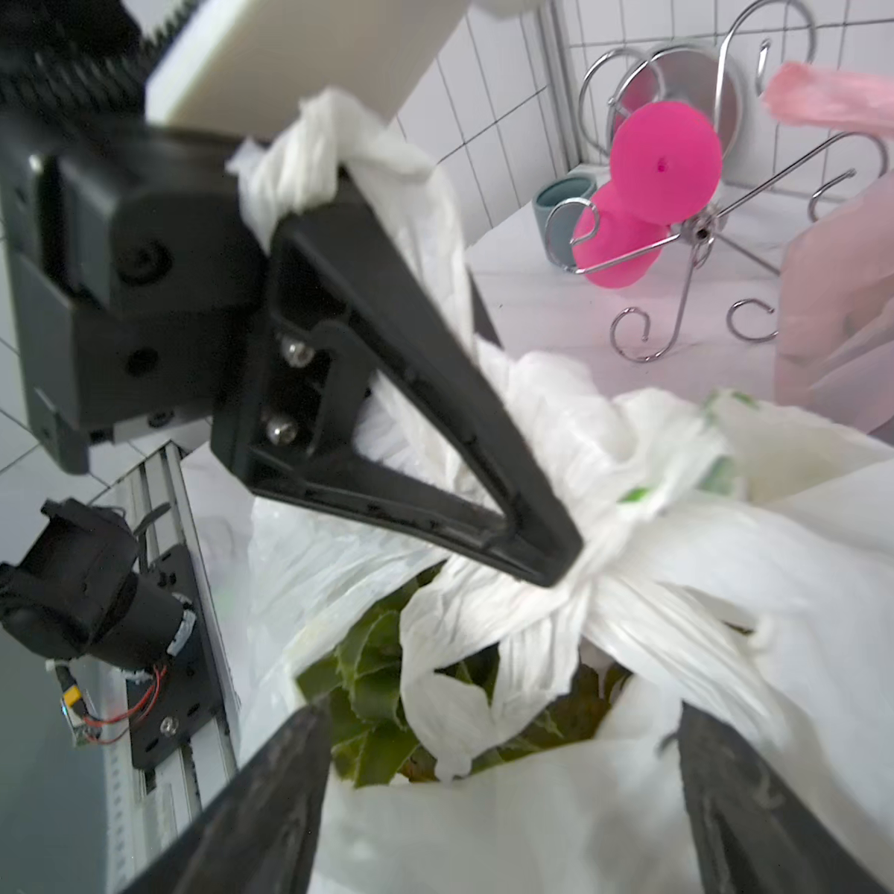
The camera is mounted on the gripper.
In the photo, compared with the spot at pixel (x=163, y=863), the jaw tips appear higher.
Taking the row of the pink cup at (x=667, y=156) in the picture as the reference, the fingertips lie below it.
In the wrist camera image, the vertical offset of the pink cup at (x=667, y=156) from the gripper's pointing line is 10.1 cm up.
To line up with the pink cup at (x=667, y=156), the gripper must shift right.
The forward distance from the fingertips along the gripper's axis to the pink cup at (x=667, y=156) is 32.9 cm.
